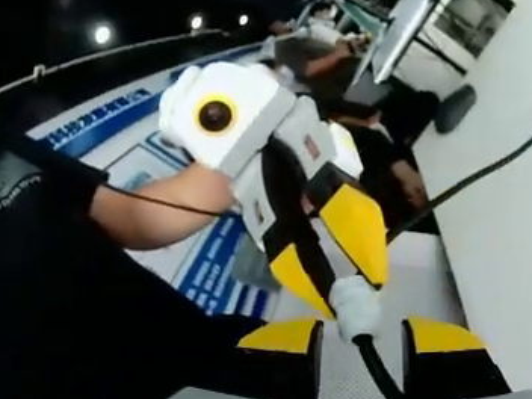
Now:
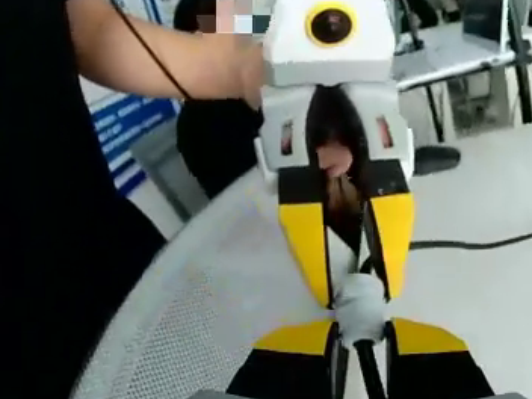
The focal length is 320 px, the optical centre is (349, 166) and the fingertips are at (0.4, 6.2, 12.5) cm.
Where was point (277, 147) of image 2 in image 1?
[255, 222]
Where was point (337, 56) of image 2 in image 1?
[243, 127]
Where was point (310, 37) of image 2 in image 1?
[211, 133]
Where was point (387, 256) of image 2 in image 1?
[354, 253]
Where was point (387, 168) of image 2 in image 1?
[322, 176]
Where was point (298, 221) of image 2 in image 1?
[283, 267]
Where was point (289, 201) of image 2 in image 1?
[274, 257]
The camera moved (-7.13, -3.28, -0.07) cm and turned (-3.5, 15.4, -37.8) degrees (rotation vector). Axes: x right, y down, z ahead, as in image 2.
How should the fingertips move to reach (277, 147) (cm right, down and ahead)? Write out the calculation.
In image 1: (255, 222)
Lens distortion: small
With the camera's turn undone = (255, 222) rotated by (3.5, -15.4, 37.8) degrees = (147, 101)
Disparity in x = 147 - 277 = -130 px
Pixels from centre = 147 - 349 = -202 px
Depth = (focal length * move right - pixels from centre * move ahead) / disparity = (320 * (-7.13) - (-202) * (-0.07)) / (-130) = (-2281.6 - 14.14) / (-130) = -2295.74 / (-130) = 17.7 cm
Right of the camera: about -4.1 cm
Down from the camera: about -1.1 cm
From the fingertips = (right, down, depth) - fingertips = (-4.1, -1.1, 17.7) - (0.4, 6.2, 12.5) = (-4.5, -7.3, 5.2) cm
Would closing now pinch that exact spot? no
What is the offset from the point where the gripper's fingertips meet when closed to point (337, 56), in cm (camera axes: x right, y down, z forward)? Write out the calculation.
In image 1: (243, 127)
Lens distortion: small
With the camera's turn undone = (243, 127) rotated by (3.5, -15.4, 37.8) degrees = (202, 8)
Disparity in x = 202 - 337 = -135 px
Pixels from centre = 202 - 349 = -147 px
Depth = (focal length * move right - pixels from centre * move ahead) / disparity = (320 * (-7.13) - (-147) * (-0.07)) / (-135) = (-2281.6 - 10.29) / (-135) = -2291.89 / (-135) = 17.0 cm
Right of the camera: about -0.7 cm
Down from the camera: about -6.1 cm
From the fingertips = (right, down, depth) - fingertips = (-0.7, -6.1, 17.0) - (0.4, 6.2, 12.5) = (-1.1, -12.3, 4.5) cm
Would closing now pinch that exact spot? no
